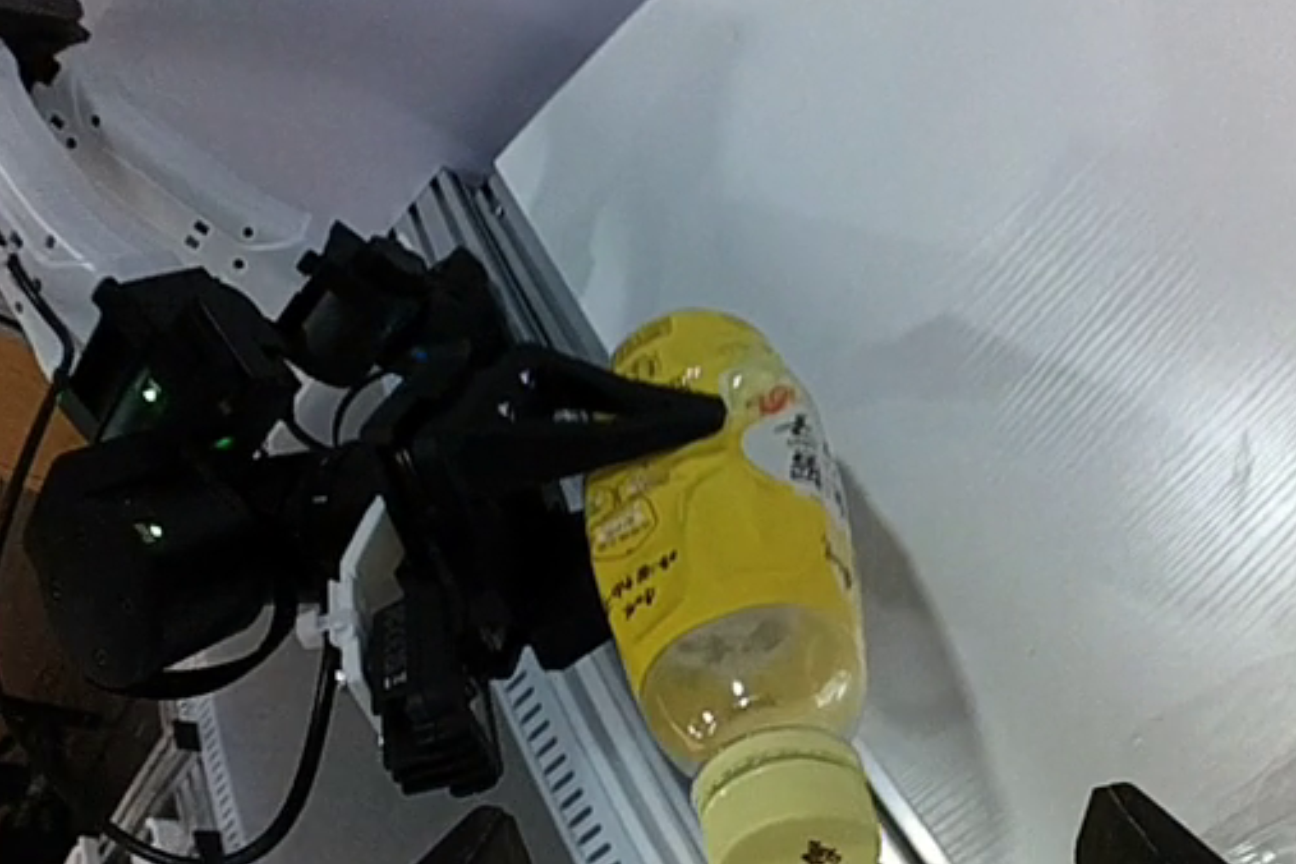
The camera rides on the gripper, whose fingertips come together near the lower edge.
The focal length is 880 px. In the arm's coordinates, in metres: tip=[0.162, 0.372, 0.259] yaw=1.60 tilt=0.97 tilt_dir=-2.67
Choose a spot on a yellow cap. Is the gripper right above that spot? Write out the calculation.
Yellow cap: pixel (783, 801)
Where the gripper would land: (1129, 744)
Gap right in the image ≈ -0.023 m
Gap up in the image ≈ 0.001 m
Image right, in the arm's axes = (cos(yaw), sin(yaw)) = (cos(1.60), sin(1.60)) = (-0.029, 1.000)
Image up, in the arm's axes = (-sin(yaw), cos(yaw)) = (-1.000, -0.029)
Move = gap right · image right + gap up · image up = -0.023 · (-0.029, 1.000) + 0.001 · (-1.000, -0.029) = (0.000, -0.023) m
New position = tip + move = (0.162, 0.372) + (0.000, -0.023) = (0.162, 0.349) m
Length of the move = √(0.000² + (-0.023)²) = 0.023 m
Lined up (within 0.02 m)? 0.023 ≥ 0.02, so no
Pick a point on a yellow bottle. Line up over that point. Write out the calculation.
Yellow bottle: pixel (719, 535)
Where the gripper would land: (1129, 744)
Gap right in the image ≈ -0.060 m
Gap up in the image ≈ 0.058 m
Image right, in the arm's axes = (cos(yaw), sin(yaw)) = (cos(1.60), sin(1.60)) = (-0.029, 1.000)
Image up, in the arm's axes = (-sin(yaw), cos(yaw)) = (-1.000, -0.029)
Move = gap right · image right + gap up · image up = -0.060 · (-0.029, 1.000) + 0.058 · (-1.000, -0.029) = (-0.056, -0.062) m
New position = tip + move = (0.162, 0.372) + (-0.056, -0.062) = (0.106, 0.310) m
Length of the move = √((-0.056)² + (-0.062)²) = 0.084 m
Lined up before moving (within 0.02 m)? 0.084 ≥ 0.02, so no
